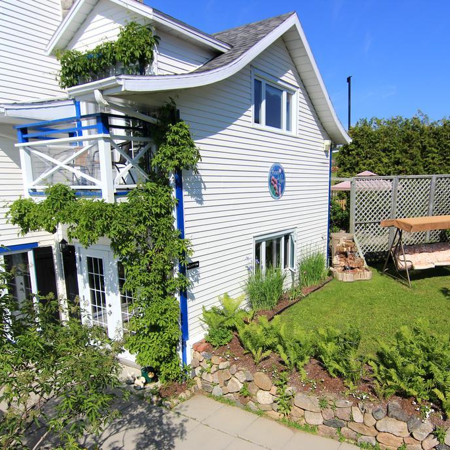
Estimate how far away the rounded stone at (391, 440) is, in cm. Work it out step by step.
Edge pixels: (376, 436), (401, 444)
Physical size ≈ 33.4 cm
Apparent size = √((401 − 376)² + (444 − 436)²) = 26 px
Focal length ≈ 350 px
Distance = focal length × physical size / apparent size = 350 × 33.4 / 26 = 449.6 cm
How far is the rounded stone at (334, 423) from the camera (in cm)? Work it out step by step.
Edge pixels: (323, 422), (346, 424)
Physical size ≈ 30.1 cm
Apparent size = √((346 − 323)² + (424 − 422)²) = 23 px
Distance = focal length × physical size / apparent size = 350 × 30.1 / 23 = 458.0 cm
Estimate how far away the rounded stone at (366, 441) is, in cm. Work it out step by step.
Edge pixels: (357, 439), (376, 442)
Physical size ≈ 25.2 cm
Apparent size = √((376 − 357)² + (442 − 439)²) = 19 px
Distance = focal length × physical size / apparent size = 350 × 25.2 / 19 = 464.2 cm
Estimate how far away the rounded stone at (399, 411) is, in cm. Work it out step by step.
Edge pixels: (386, 408), (409, 415)
Physical size ≈ 29.2 cm
Apparent size = √((409 − 386)² + (415 − 408)²) = 24 px
Distance = focal length × physical size / apparent size = 350 × 29.2 / 24 = 425.8 cm
